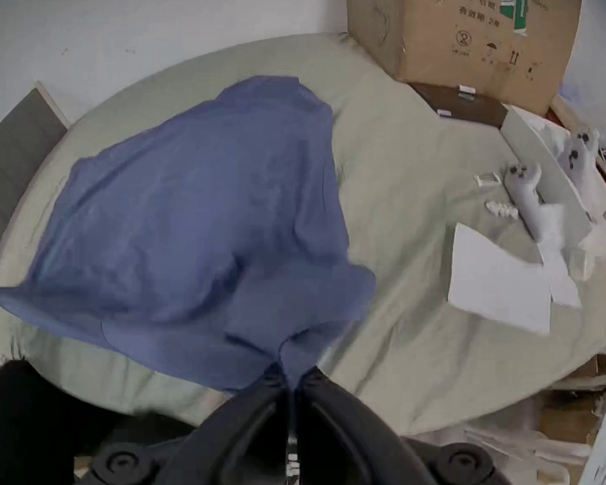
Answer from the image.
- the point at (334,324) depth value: 20.8 centimeters.
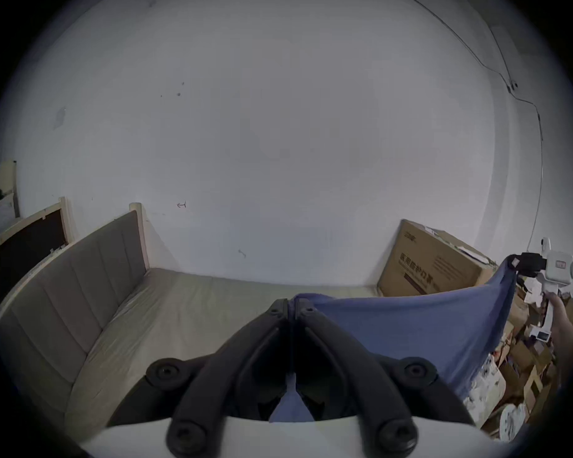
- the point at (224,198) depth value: 78.9 centimeters.
